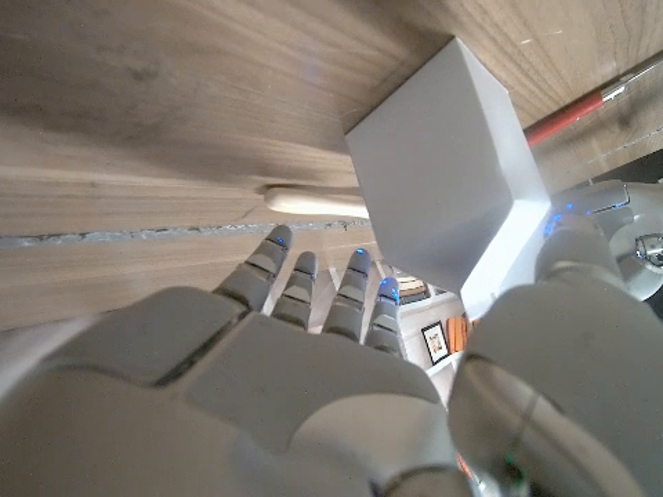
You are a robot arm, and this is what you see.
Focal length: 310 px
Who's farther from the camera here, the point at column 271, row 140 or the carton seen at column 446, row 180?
point at column 271, row 140
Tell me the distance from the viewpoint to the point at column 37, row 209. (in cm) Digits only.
18.2
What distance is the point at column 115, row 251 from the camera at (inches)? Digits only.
10.3
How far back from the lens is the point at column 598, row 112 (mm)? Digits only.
250
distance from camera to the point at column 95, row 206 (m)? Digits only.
0.193
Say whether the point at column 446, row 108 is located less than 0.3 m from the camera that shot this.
Yep
